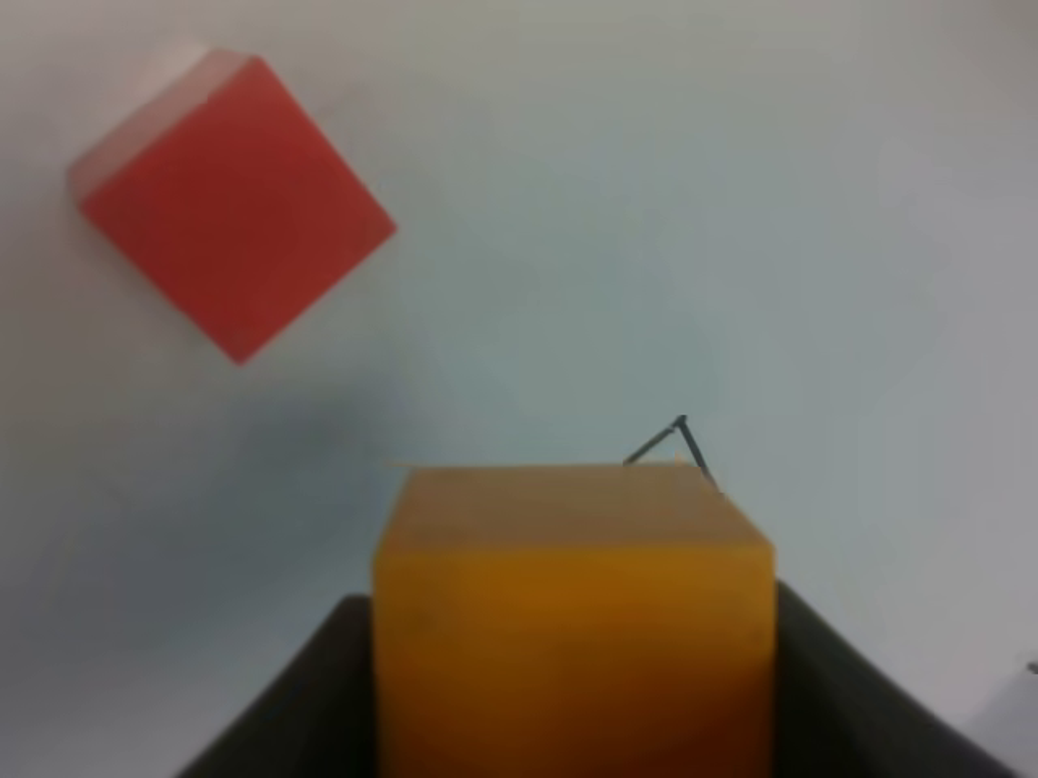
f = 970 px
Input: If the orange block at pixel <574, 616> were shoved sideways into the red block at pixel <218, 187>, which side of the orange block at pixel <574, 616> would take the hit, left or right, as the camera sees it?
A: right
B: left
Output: B
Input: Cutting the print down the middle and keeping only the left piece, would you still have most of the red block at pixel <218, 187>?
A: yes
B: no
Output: A
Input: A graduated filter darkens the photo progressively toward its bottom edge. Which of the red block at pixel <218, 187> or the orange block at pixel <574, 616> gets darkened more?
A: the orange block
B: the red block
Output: A
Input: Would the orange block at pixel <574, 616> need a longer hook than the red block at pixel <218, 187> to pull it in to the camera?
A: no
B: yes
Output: A
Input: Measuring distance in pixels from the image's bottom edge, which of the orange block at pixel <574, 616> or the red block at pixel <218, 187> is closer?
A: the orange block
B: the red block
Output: A
